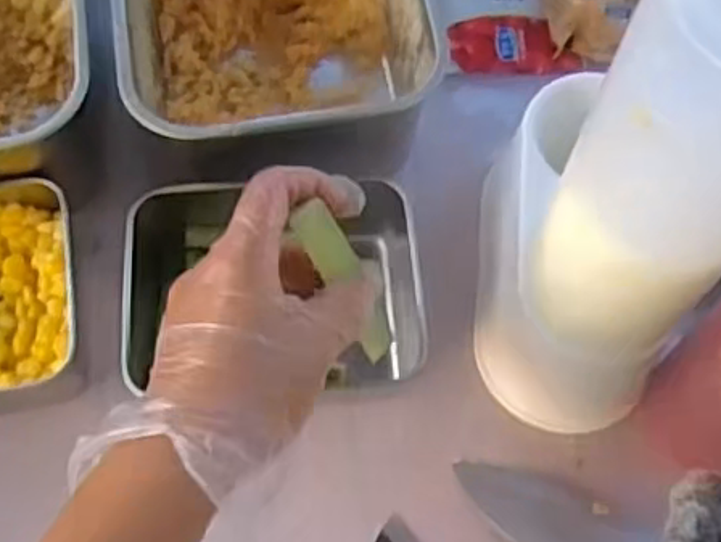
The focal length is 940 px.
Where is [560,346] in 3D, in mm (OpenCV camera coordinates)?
(85, 32, 403)

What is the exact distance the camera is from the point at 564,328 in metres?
0.389

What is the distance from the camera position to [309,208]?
1.237ft

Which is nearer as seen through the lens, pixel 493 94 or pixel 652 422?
pixel 652 422

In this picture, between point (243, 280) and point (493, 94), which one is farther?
point (493, 94)

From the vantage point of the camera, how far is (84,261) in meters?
0.499

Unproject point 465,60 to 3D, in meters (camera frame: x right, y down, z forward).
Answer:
(0.061, -0.123, 0.541)

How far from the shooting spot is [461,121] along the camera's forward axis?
545 mm

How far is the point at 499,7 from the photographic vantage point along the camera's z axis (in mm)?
557

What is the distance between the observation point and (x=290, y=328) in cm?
33.1

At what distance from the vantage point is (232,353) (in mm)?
323

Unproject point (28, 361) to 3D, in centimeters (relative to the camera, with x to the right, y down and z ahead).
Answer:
(-15.9, 4.3, 45.3)

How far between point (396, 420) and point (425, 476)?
0.103 feet

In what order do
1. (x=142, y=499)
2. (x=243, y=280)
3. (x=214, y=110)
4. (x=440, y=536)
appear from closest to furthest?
(x=142, y=499) < (x=243, y=280) < (x=440, y=536) < (x=214, y=110)

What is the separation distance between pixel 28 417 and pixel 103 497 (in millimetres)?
185

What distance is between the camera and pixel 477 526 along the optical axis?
445 millimetres

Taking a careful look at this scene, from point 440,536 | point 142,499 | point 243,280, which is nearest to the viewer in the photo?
point 142,499

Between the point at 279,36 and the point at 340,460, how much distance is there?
0.251 metres

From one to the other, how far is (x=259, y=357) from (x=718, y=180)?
158 millimetres

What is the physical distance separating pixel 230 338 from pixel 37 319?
17.8 centimetres

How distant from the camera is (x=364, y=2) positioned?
1.750 ft

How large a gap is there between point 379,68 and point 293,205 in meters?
0.204

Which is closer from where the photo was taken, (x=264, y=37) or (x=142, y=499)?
(x=142, y=499)
